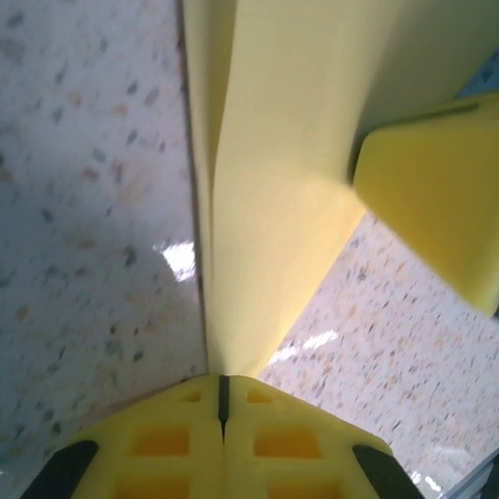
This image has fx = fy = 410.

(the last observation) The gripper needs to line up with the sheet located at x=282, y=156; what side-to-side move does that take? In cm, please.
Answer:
1.1 cm right.
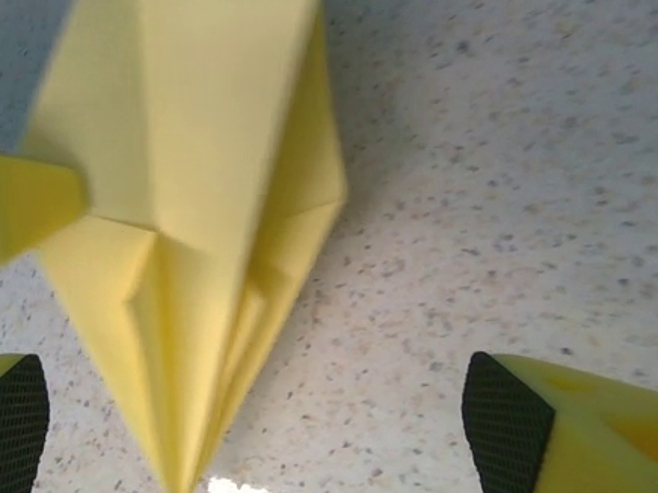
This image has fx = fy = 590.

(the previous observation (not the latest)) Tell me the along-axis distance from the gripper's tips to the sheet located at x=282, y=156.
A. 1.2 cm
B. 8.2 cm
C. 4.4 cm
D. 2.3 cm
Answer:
A. 1.2 cm
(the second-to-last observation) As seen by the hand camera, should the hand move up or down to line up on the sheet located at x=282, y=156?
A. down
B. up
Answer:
B. up
